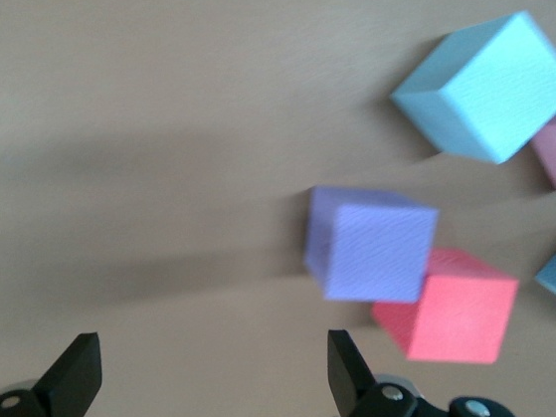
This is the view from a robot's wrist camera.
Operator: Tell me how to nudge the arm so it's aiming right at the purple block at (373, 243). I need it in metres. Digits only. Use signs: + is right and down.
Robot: [0.092, -0.024]
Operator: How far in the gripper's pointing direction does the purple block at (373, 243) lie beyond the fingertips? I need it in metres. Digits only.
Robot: 0.071
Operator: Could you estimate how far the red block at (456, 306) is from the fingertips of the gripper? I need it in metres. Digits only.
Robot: 0.170
